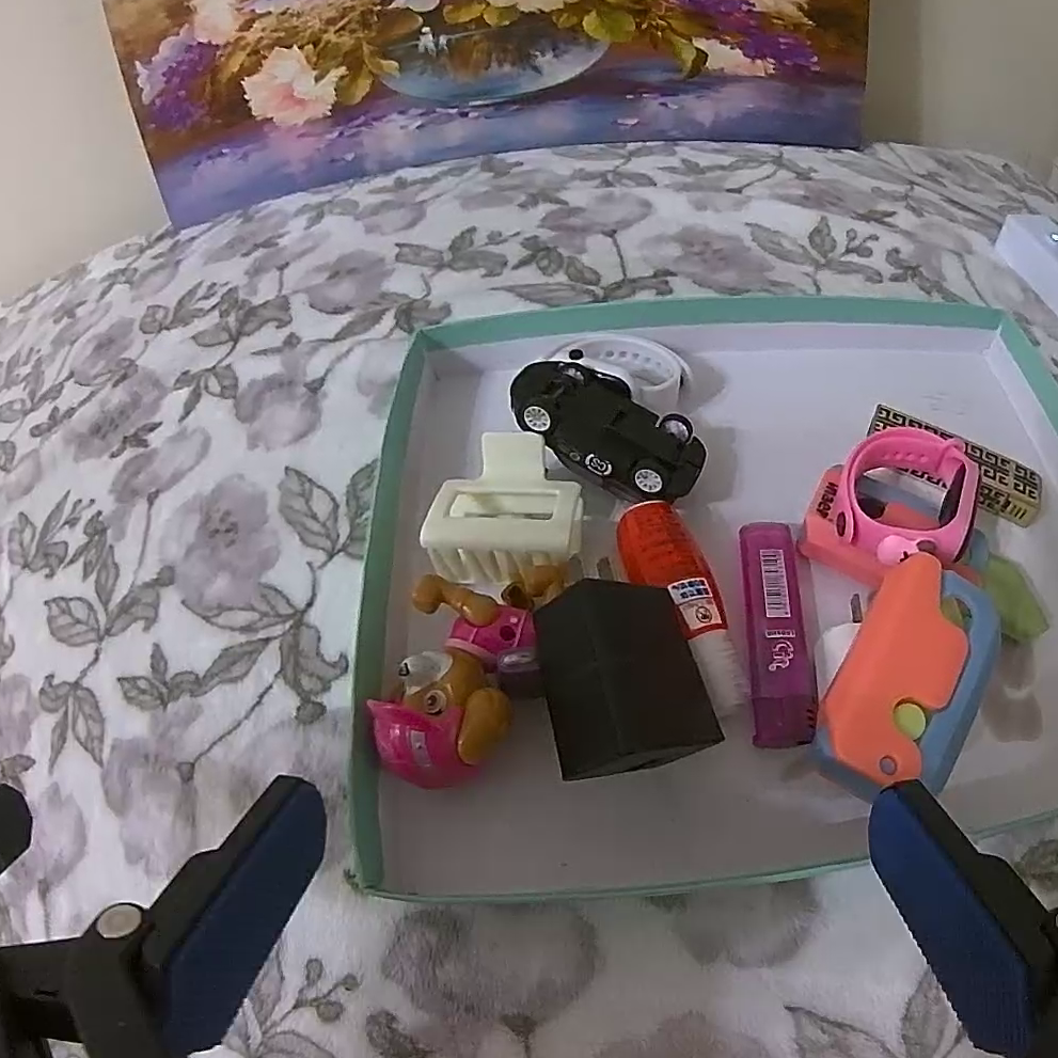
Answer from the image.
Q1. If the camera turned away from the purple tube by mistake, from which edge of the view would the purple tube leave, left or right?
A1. right

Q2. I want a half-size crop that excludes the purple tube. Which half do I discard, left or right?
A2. right

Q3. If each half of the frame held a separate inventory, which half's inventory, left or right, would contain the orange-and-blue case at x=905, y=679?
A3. right

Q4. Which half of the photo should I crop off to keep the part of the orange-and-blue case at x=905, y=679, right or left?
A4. left

